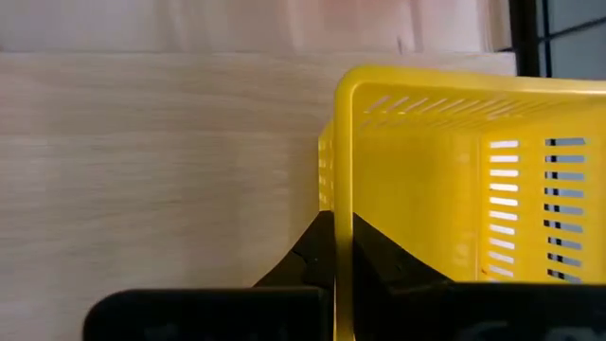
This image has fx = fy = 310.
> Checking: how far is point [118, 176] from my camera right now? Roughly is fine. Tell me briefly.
About 11 centimetres.
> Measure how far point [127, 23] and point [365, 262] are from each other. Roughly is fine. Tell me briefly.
The distance is about 14 centimetres.
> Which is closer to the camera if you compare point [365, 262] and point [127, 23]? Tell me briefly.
Point [365, 262], by the look of it.
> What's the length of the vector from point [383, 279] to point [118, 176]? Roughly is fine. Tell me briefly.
Straight line: 10 centimetres.
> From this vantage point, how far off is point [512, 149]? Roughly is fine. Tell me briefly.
About 16 centimetres.
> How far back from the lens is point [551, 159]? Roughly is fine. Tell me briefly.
Close to 14 centimetres.
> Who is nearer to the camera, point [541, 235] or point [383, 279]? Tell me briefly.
I'd say point [383, 279].
